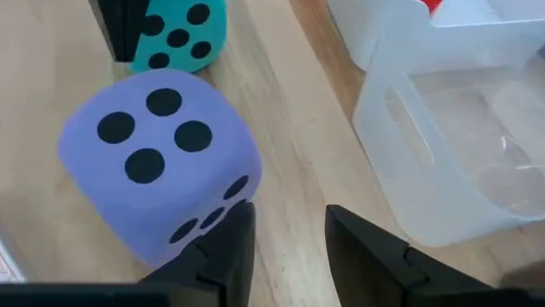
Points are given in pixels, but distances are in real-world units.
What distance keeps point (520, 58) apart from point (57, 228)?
16.20 inches

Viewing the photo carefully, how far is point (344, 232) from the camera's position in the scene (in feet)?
0.283

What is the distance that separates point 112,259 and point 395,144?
0.190 metres

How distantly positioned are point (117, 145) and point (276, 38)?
0.676 feet

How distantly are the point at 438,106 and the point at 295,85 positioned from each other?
124 mm

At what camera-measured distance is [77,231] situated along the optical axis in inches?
7.93

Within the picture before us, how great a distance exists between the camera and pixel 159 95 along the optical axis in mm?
163

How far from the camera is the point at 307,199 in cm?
23.2

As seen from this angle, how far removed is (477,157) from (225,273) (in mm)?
268

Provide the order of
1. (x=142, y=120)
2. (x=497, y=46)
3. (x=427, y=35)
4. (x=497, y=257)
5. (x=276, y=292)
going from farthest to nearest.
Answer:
(x=497, y=46)
(x=427, y=35)
(x=497, y=257)
(x=276, y=292)
(x=142, y=120)

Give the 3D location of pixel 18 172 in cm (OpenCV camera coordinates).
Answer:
(-17.1, 1.3, 21.5)

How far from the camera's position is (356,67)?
0.990 ft

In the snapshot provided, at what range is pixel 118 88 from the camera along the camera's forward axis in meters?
0.163

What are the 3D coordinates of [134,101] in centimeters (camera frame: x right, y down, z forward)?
(-6.7, -2.5, 15.9)

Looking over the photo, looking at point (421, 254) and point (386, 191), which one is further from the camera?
point (386, 191)

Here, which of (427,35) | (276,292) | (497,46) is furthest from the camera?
(497,46)

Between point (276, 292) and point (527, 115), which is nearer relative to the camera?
point (276, 292)

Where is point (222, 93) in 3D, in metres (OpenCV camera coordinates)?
(-0.041, -0.049, 0.270)

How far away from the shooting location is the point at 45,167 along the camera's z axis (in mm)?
219

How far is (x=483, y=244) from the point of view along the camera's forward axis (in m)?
0.231

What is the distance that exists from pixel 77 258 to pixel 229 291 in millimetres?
174

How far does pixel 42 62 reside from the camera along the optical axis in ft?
0.865

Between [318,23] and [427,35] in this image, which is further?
[318,23]
